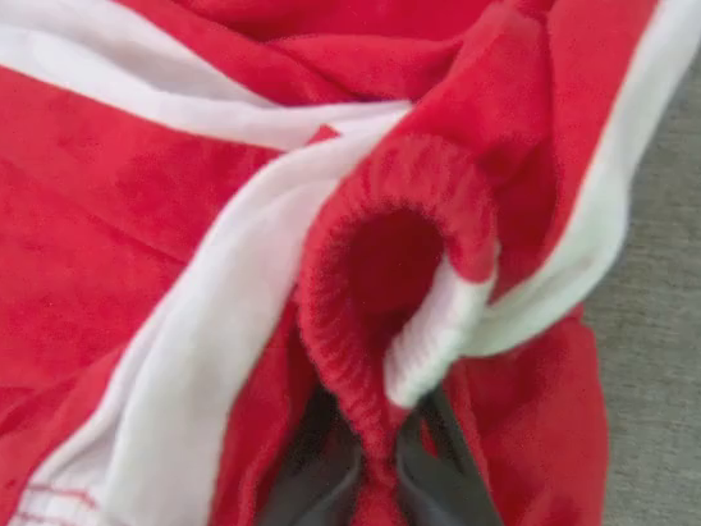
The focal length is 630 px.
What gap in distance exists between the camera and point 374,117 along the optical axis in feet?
0.41

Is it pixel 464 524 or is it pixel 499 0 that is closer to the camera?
pixel 464 524

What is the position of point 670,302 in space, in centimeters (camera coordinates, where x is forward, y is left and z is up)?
(13.1, -6.8, -0.8)

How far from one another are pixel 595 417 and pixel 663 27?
0.256ft

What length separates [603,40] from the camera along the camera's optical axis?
0.350 ft

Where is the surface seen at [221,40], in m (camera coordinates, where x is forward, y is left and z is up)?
(0.135, 0.027, 0.046)

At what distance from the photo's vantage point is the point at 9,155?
14.9 cm

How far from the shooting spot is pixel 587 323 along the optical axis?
0.14 metres

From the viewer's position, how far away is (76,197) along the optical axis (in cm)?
14.6

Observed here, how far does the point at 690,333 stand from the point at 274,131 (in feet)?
0.32

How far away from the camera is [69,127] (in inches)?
5.62

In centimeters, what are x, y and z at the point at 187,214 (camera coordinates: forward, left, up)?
(14.0, 3.6, 1.1)

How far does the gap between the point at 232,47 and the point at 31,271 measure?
0.239 feet

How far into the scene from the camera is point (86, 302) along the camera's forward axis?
0.496 feet

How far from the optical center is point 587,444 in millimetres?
129

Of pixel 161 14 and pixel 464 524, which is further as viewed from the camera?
pixel 161 14

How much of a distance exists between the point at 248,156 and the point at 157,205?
2.4cm

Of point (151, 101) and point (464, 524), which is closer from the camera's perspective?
point (464, 524)

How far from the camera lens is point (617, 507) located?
14.4 centimetres

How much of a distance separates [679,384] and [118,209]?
130mm
